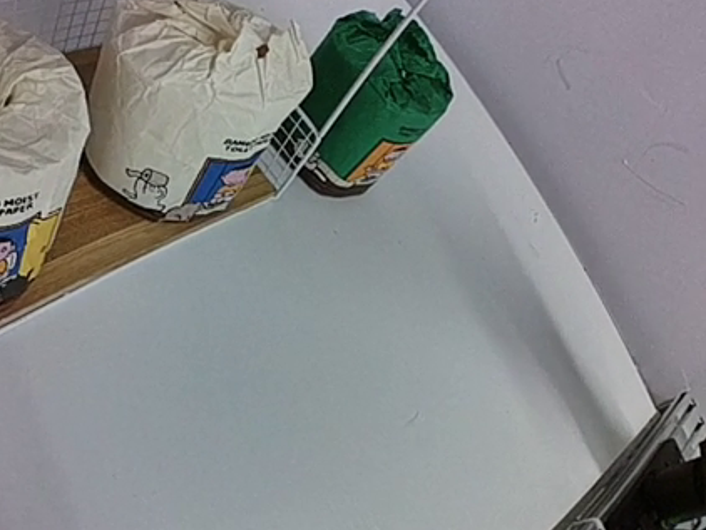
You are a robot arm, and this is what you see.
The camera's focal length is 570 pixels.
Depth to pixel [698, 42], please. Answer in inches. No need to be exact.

22 in

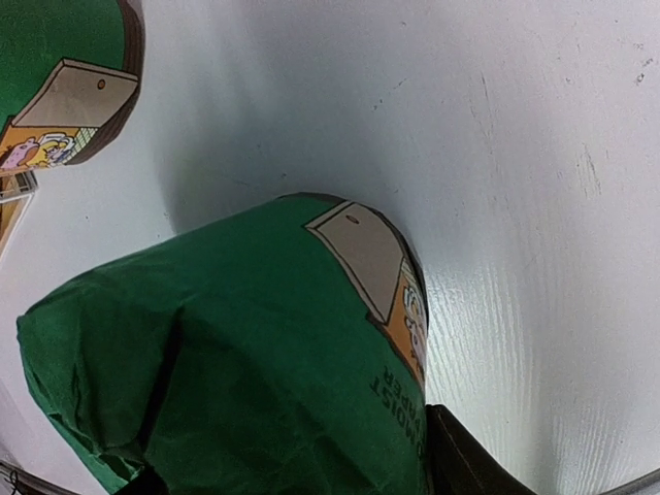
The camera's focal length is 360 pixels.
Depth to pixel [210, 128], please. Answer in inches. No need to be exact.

6 in

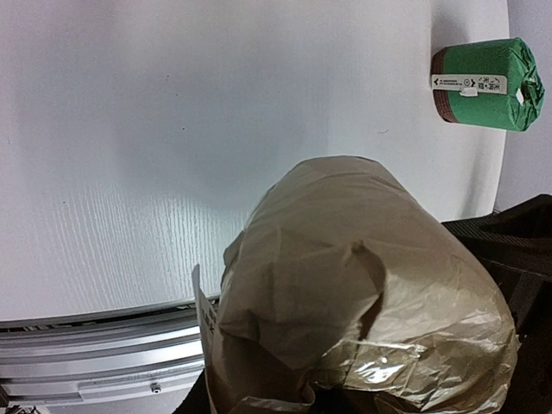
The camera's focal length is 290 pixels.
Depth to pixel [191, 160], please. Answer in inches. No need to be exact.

9 in

